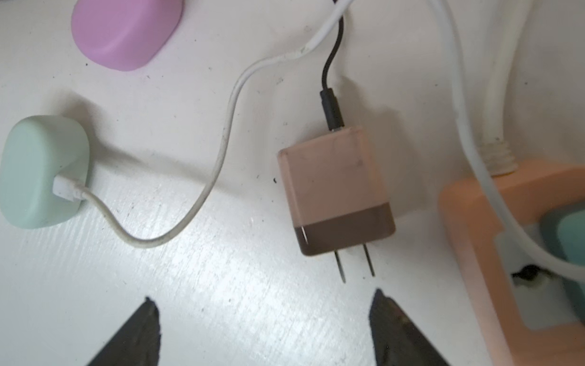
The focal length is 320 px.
Need depth of the point at (212, 109) from the camera. (in metres) Round it. Number only. 0.17
The point at (344, 138) is less than 0.06 m from camera, true? No.
depth check: the point at (133, 161) vs the point at (308, 158), which is farther point at (133, 161)
0.3 m — is the point at (368, 278) closer than that to the camera? Yes.
How far from the camera would you say the point at (333, 286) is? (in metres) Round it. Number only. 0.17
Work out how far the point at (387, 32) is from the camera's viewpoint. (in metres) Round it. Number only. 0.15
Distance, the point at (212, 109) to the point at (333, 286)? (in metres) Round it. Number only. 0.11
